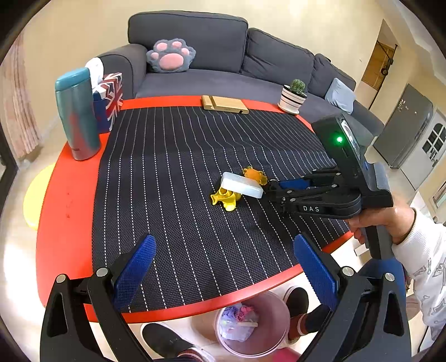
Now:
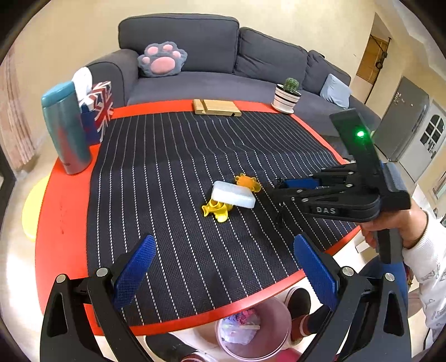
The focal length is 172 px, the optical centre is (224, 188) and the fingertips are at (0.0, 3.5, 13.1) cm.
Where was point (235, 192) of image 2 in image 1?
[244, 183]
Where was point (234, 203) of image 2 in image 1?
[242, 193]
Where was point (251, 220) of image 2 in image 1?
[258, 211]
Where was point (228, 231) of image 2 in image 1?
[236, 220]
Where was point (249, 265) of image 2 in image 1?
[255, 253]
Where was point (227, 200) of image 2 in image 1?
[236, 189]
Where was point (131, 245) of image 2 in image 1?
[139, 233]
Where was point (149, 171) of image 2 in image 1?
[159, 160]
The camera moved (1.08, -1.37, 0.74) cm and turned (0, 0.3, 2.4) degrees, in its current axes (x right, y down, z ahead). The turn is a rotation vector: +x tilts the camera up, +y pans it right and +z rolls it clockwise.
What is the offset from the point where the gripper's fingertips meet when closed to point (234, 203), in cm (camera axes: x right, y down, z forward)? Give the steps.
In image 1: (242, 193)
Lens distortion: small
Corrected for the turn = (242, 193) rotated by (0, -0.3, -2.4) degrees = (241, 192)
Parallax in y = 192 - 203 = -11 px
Pixels from centre = 192 - 188 = 4 px
Depth = (focal length * move down - pixels from centre * move ahead) / parallax = (172 * (-1.37) - 4 * 0.74) / (-11) = (-235.64 - 2.96) / (-11) = -238.6 / (-11) = 21.7 cm
Right of the camera = (x - centre x) * depth / focal length = (234 - 224) * 21.7 / 172 = 1.3 cm
Down from the camera = (y - centre y) * depth / focal length = (203 - 188) * 21.7 / 172 = 1.9 cm
From the fingertips = (right, down, depth) - fingertips = (1.3, 1.9, 21.7) - (0.0, 3.5, 13.1) = (1.3, -1.6, 8.6) cm
Between the fingers? no
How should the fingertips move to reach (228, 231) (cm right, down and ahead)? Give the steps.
In image 1: (236, 220)
Lens distortion: small
Corrected for the turn = (236, 220) rotated by (0, -0.3, -2.4) degrees = (236, 219)
Parallax in y = 219 - 231 = -12 px
Pixels from centre = 219 - 188 = 31 px
Depth = (focal length * move down - pixels from centre * move ahead) / parallax = (172 * (-1.37) - 31 * 0.74) / (-12) = (-235.64 - 22.94) / (-12) = -258.58 / (-12) = 21.5 cm
Right of the camera = (x - centre x) * depth / focal length = (228 - 224) * 21.5 / 172 = 0.5 cm
Down from the camera = (y - centre y) * depth / focal length = (231 - 188) * 21.5 / 172 = 5.4 cm
From the fingertips = (right, down, depth) - fingertips = (0.5, 5.4, 21.5) - (0.0, 3.5, 13.1) = (0.5, 1.9, 8.4) cm
Between the fingers? no
